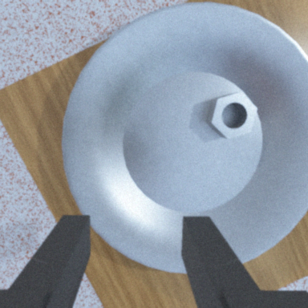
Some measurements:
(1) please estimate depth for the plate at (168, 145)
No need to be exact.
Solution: 23 centimeters.
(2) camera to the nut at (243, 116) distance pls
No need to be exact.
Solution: Depth: 22 centimeters.
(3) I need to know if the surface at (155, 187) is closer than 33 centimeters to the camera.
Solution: Yes.
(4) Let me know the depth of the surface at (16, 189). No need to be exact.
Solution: Looks like 22 centimeters.
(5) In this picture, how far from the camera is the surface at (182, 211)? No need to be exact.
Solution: About 24 centimeters.
